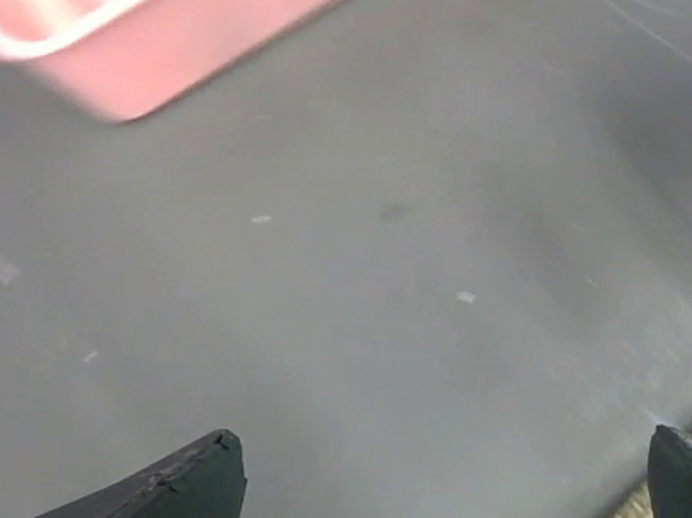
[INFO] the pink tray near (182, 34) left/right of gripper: left
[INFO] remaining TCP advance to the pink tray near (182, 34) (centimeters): 21.9
